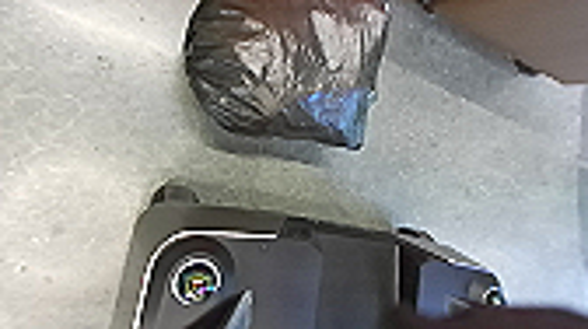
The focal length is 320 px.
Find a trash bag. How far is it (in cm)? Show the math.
Pixel: (281, 71)
Opposite edges: (188, 50), (376, 76)
Apparent size = sqrt((376 - 188)**2 + (76 - 50)**2) = 190 px
Real size ~ 31.4 cm
Depth = focal length * real size / apparent size = 320 * 31.4 / 190 = 52.9 cm
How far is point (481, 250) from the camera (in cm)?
105.5
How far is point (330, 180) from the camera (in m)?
0.780
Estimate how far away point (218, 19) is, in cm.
47.8
